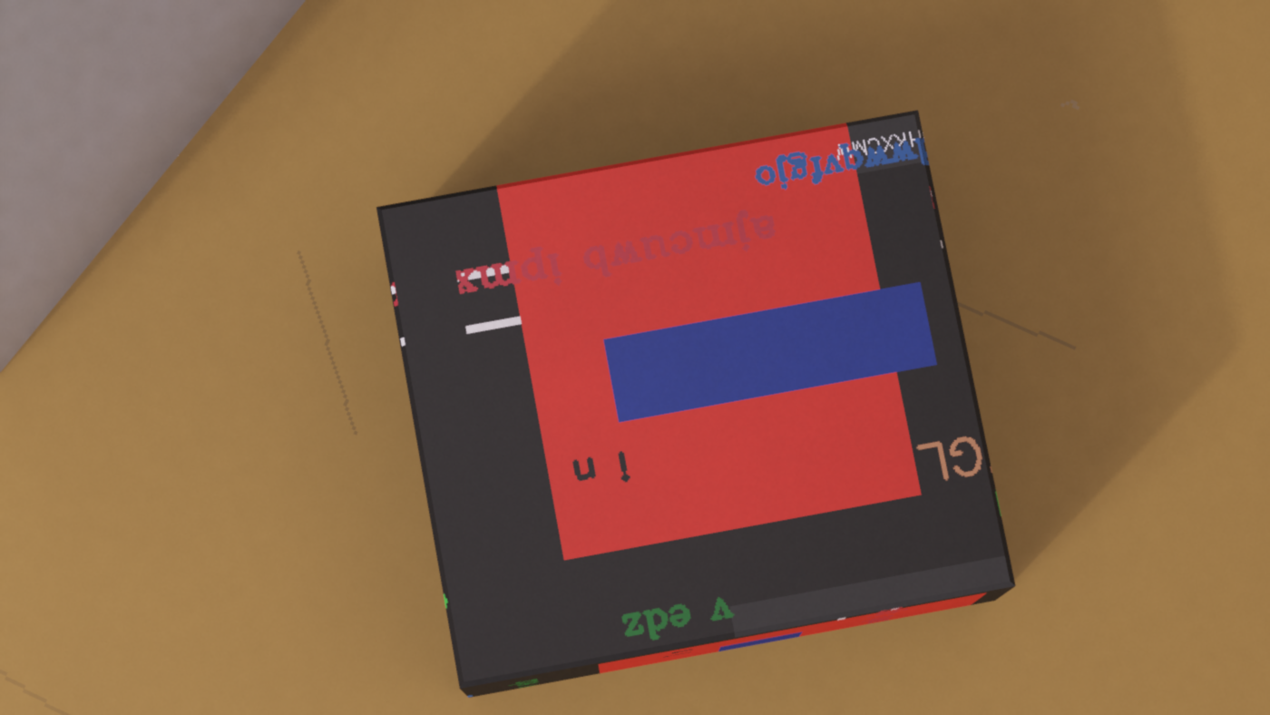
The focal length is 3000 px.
Operator: How far do you reckon the spot at pixel [545, 346] is from the spot at pixel [361, 66], in centimeters?
Robot: 7 centimeters
Operator: Can you tell how far the box at [693, 404] is from the camera, in centimeters?
Robot: 45 centimeters
Operator: what's the real distance the spot at pixel [855, 511] to the spot at pixel [608, 443]
Answer in centimeters.
Robot: 4 centimeters
Operator: distance camera the spot at pixel [575, 220]
Answer in centimeters.
Robot: 46 centimeters
